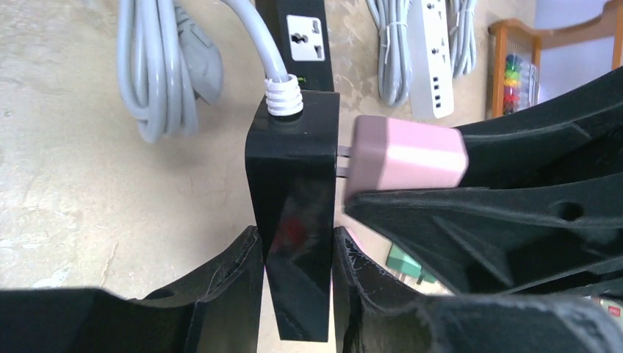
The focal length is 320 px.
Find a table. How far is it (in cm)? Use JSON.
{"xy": [66, 184], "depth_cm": 18.8}
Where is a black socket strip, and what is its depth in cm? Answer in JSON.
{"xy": [294, 168], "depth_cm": 10.7}
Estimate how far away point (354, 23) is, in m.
0.327
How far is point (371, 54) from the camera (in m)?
0.346
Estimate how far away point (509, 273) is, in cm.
13.2
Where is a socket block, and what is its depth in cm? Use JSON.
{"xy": [294, 191], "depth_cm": 11.3}
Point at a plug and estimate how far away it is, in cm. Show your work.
Position in the image: (408, 156)
Edge pixels: (350, 157), (468, 157)
Apparent size = 468 - 350 = 118 px
Physical size ≈ 4.7 cm
Depth = focal length × physical size / apparent size = 320 × 4.7 / 118 = 12.7 cm
